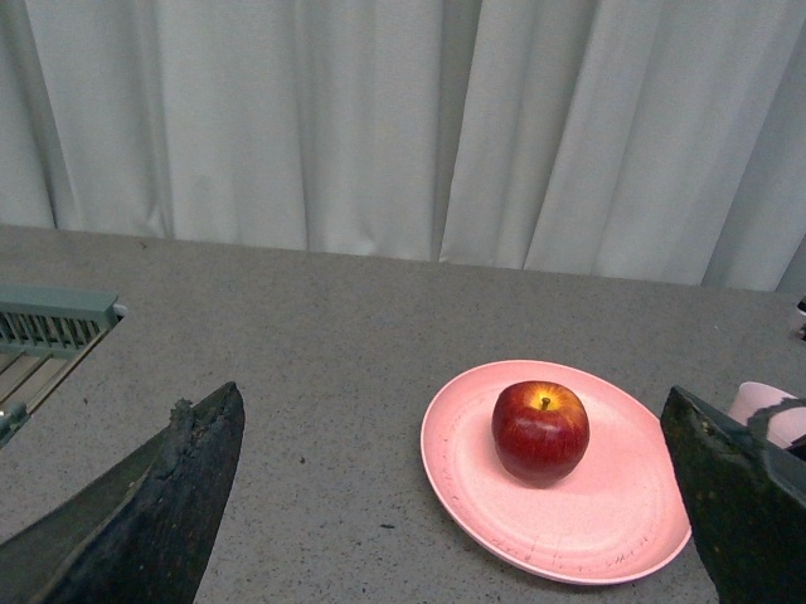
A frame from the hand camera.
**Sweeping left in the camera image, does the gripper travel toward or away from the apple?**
Away from

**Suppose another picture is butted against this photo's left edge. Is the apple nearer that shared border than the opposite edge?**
No

